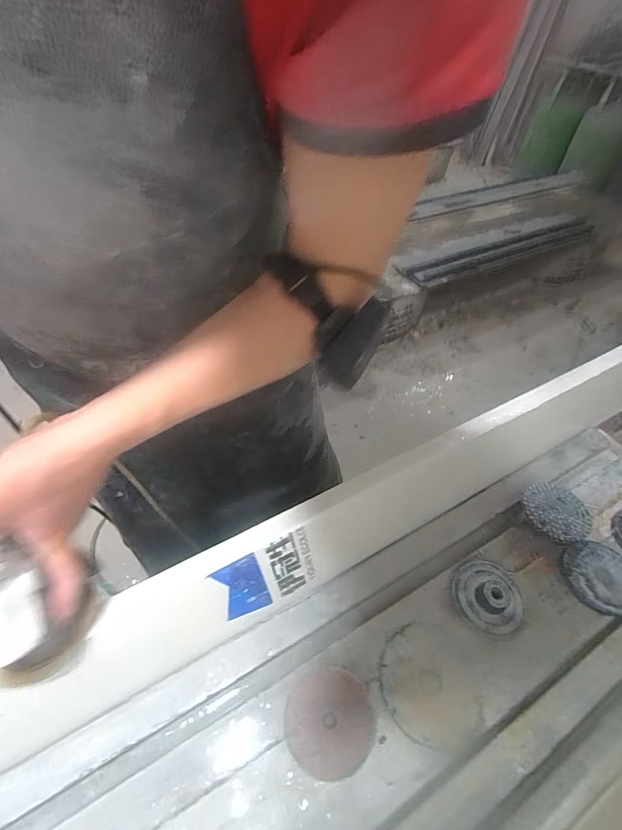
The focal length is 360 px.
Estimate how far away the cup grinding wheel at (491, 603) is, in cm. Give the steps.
Edge pixels: (486, 560), (486, 634)
Physical span ≈ 8.2 cm
Span in pixels = 634 − 560 = 74 px
Distance from the camera = focal length × physical span ÷ span in pixels = 360 × 8.2 ÷ 74 = 39.9 cm
